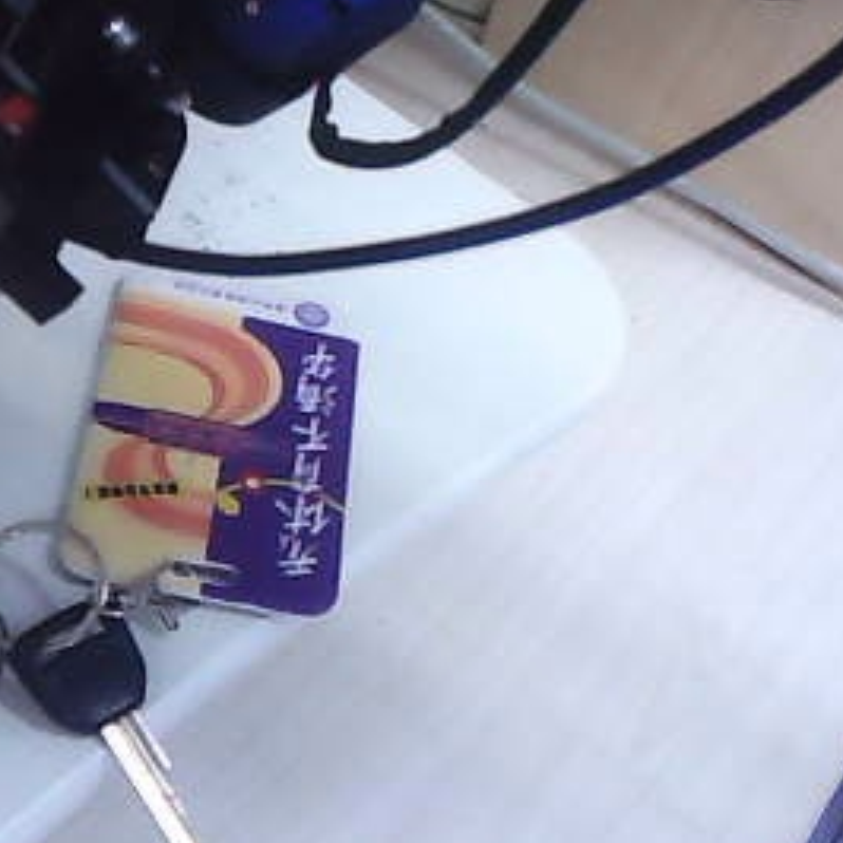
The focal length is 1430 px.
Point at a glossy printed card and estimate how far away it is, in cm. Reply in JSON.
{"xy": [217, 451], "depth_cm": 37.7}
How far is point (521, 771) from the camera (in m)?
0.420
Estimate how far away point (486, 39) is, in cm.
61.6
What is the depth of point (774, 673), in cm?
46.7
